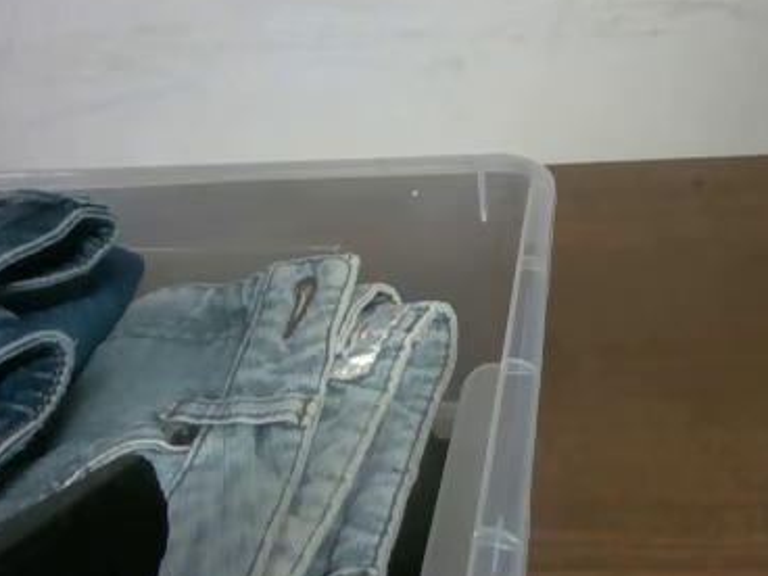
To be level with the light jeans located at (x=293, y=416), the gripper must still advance 10 centimeters.
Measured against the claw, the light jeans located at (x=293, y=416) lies left.
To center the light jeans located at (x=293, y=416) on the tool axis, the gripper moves 6 centimeters left and 7 centimeters down.
